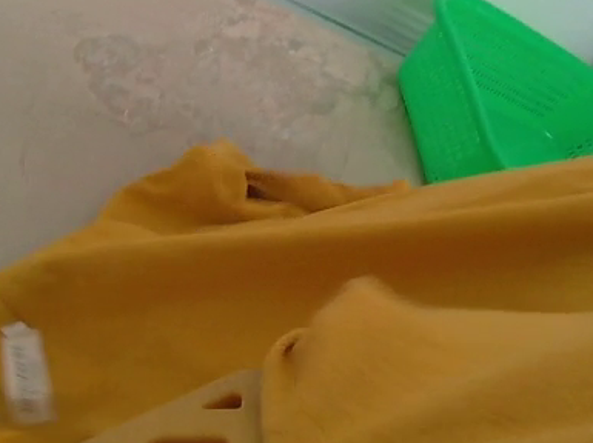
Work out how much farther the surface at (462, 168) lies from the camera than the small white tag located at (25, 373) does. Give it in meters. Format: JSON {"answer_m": 0.262}
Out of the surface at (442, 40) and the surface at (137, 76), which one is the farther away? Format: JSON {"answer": "surface at (442, 40)"}
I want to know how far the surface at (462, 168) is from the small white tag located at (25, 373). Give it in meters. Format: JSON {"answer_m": 0.389}
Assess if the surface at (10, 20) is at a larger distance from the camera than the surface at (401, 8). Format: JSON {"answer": false}
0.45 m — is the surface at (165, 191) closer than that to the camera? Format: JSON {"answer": true}
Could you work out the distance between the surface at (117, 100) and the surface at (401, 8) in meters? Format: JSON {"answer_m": 0.445}
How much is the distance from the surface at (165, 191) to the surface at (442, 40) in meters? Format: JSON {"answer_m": 0.331}
